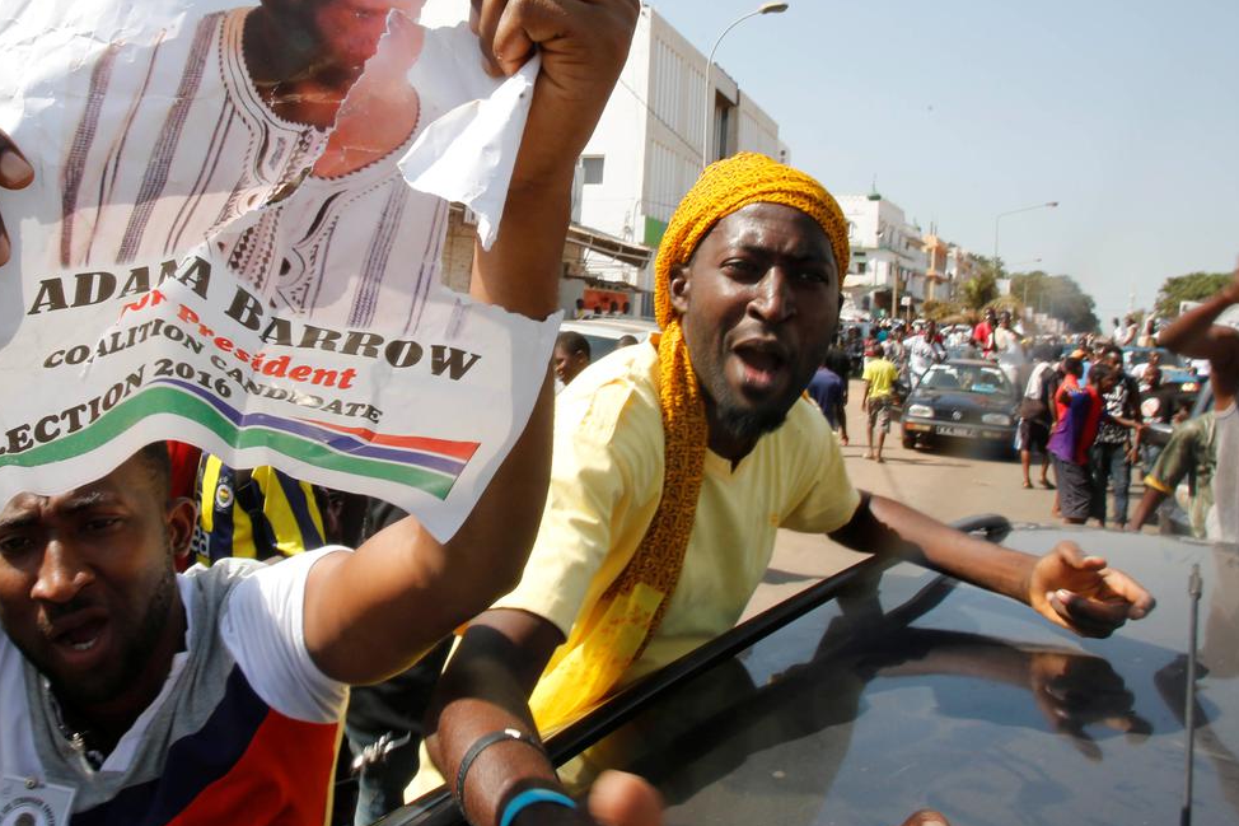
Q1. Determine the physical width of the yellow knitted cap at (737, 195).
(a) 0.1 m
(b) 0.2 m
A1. (b)

